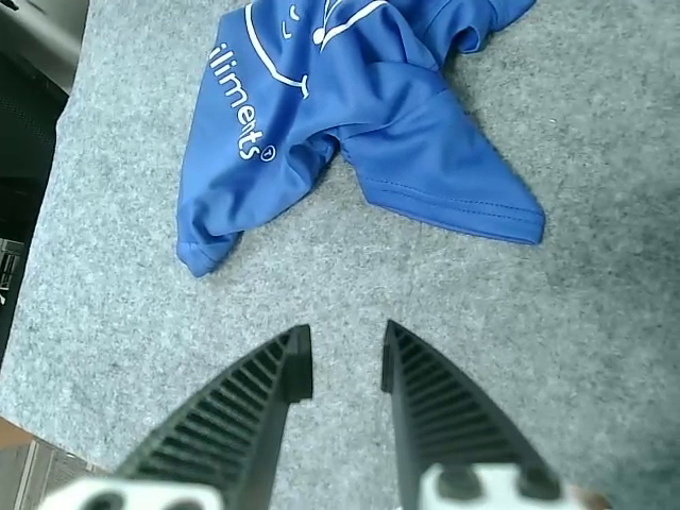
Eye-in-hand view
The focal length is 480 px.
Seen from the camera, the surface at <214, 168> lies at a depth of 330 millimetres.
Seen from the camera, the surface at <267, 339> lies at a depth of 327 millimetres.
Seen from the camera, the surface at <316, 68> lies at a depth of 280 millimetres.
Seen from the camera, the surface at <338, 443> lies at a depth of 294 millimetres.
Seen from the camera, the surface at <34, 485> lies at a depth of 1379 millimetres.
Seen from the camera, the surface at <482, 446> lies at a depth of 86 millimetres.
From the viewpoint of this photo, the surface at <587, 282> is 253 millimetres away.
